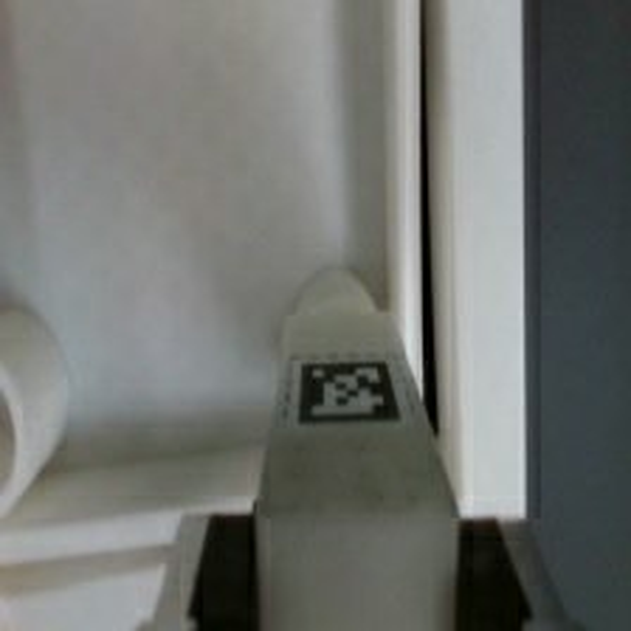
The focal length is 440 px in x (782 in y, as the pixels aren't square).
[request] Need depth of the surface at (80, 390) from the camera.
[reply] 16.1 centimeters
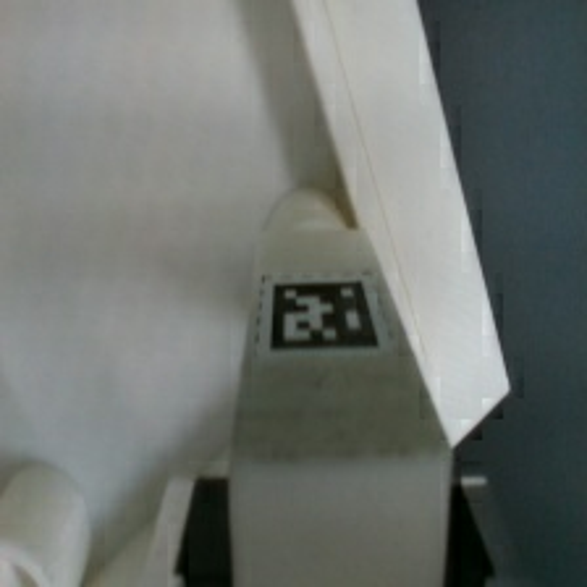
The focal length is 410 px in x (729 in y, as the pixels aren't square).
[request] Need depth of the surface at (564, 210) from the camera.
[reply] 14.8 centimeters
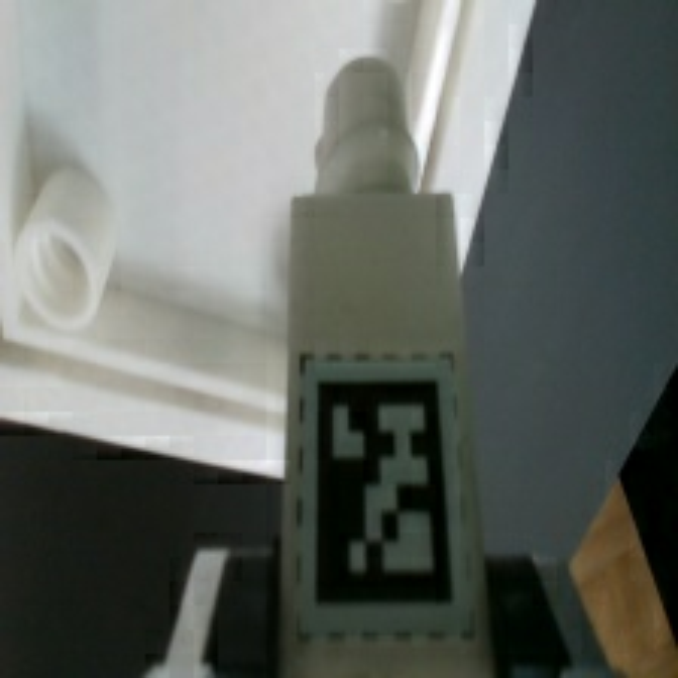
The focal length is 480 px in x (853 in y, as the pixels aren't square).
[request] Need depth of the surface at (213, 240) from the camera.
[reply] 22.6 centimeters
